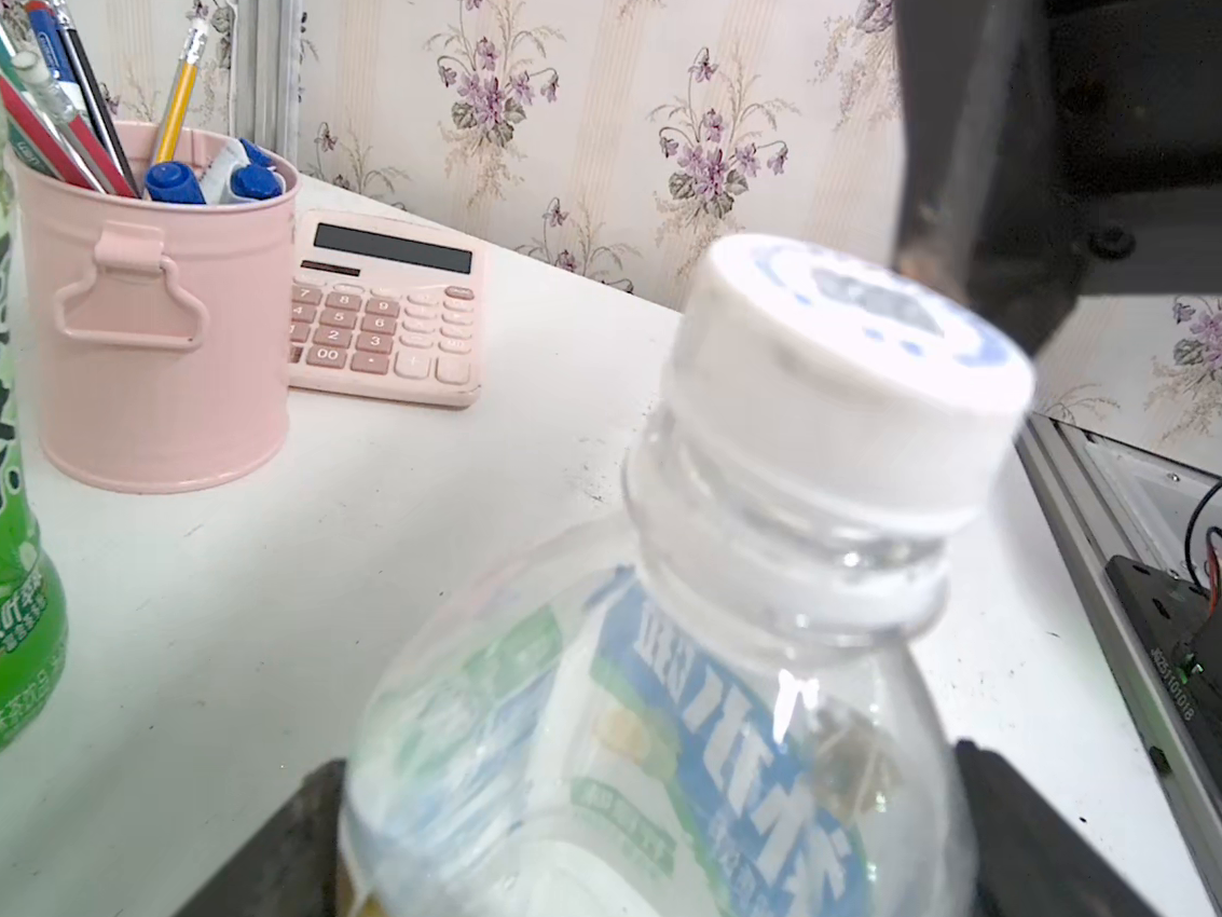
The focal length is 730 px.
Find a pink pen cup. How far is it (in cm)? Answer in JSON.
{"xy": [154, 373], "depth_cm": 27.0}
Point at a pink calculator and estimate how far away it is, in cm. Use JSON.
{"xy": [385, 297], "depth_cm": 44.1}
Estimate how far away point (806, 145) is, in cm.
62.6
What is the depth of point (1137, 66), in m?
0.122
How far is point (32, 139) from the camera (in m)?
0.230
